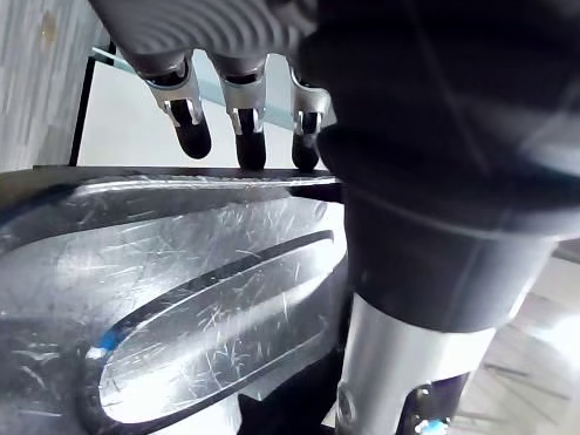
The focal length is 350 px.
Q: Tell me the distance from the viewpoint to the surface at (295, 27). Use centimeters.
A: 6.5cm
Q: distance the surface at (69, 174) and the surface at (342, 121)
Use centimeters.
A: 4.8cm
Q: How far apart, point to point, are the surface at (33, 403) and the surface at (295, 27)? Use centimeters.
A: 9.0cm
Q: From this vantage point, how far off is the surface at (367, 278)? Use centimeters.
A: 6.2cm
Q: how far the surface at (222, 14) from the surface at (367, 278)
Use centimeters.
A: 6.1cm
